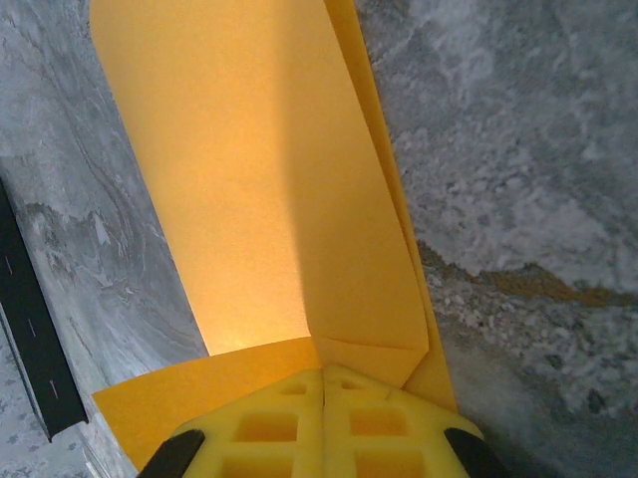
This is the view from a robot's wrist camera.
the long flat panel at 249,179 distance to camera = 95 mm
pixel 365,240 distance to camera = 73 mm
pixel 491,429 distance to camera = 66 mm
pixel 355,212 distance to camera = 73 mm
